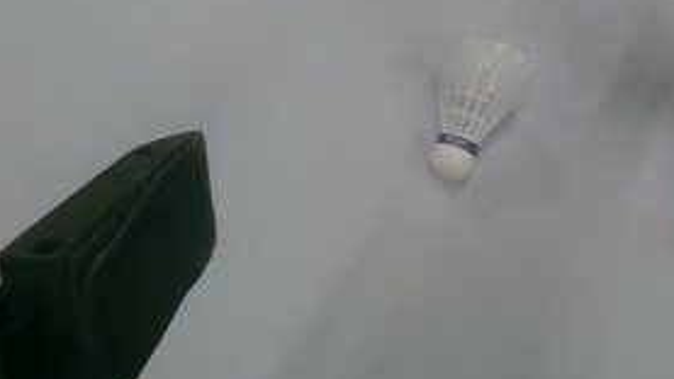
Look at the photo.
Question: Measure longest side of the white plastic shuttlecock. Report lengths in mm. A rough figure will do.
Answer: about 76 millimetres

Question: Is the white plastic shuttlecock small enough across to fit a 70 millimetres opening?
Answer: yes

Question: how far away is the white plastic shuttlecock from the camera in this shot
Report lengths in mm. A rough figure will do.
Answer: about 300 millimetres

